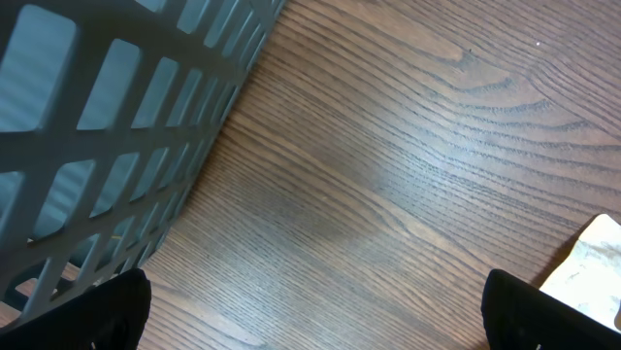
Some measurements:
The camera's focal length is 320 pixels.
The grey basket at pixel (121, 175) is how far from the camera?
About 12.2 cm.
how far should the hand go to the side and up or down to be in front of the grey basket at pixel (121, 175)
Shift 7.4 cm to the left and 1.9 cm up.
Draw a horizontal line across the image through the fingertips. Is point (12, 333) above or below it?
Point (12, 333) appears below the fingertips in the image.
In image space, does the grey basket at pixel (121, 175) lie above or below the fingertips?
In the frame, the grey basket at pixel (121, 175) is above the fingertips.
